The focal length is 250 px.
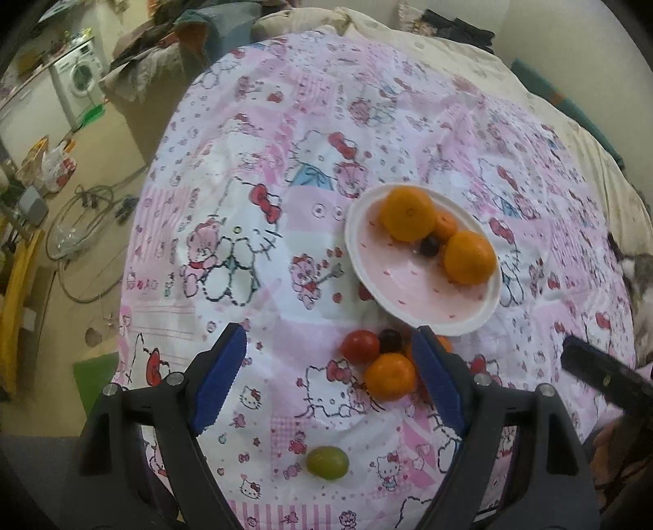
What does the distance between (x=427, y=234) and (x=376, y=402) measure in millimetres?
179

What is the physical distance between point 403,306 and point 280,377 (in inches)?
5.12

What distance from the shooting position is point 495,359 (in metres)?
0.218

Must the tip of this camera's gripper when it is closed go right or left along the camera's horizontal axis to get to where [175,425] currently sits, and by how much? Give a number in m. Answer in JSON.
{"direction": "left", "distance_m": 0.041}

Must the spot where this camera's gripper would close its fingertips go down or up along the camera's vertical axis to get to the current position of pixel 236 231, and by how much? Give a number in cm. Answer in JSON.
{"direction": "up", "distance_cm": 6.4}

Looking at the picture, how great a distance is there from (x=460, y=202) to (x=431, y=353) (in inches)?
11.97

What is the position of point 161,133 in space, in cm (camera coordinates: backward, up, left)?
(-57.5, 39.6, 51.4)

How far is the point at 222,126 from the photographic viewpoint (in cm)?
30.4

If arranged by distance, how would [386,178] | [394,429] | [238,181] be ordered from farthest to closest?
[386,178] → [238,181] → [394,429]

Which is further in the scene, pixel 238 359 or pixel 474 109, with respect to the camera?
pixel 474 109

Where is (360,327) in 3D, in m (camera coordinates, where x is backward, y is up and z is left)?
(-0.225, -0.061, -0.030)

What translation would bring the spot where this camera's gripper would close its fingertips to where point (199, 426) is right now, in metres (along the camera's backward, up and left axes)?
(0.075, -0.014, 0.038)

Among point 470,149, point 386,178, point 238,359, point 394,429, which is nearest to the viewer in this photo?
point 238,359

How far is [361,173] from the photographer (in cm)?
30.9

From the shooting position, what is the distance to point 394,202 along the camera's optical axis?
0.831ft

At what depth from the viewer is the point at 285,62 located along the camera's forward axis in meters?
0.375

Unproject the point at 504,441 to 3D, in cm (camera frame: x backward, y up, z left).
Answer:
(-15.9, -18.4, -18.1)

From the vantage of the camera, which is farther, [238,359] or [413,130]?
[413,130]

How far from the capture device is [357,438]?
0.565ft

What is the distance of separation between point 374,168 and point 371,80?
0.879ft

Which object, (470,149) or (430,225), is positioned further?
(470,149)

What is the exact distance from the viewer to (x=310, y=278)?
0.236 metres

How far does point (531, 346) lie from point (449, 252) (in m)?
0.173

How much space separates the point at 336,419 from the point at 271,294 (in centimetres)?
12.0

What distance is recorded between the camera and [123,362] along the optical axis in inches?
7.82

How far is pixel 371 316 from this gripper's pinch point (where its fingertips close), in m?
0.109

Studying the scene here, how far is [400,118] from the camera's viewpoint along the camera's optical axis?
388 mm
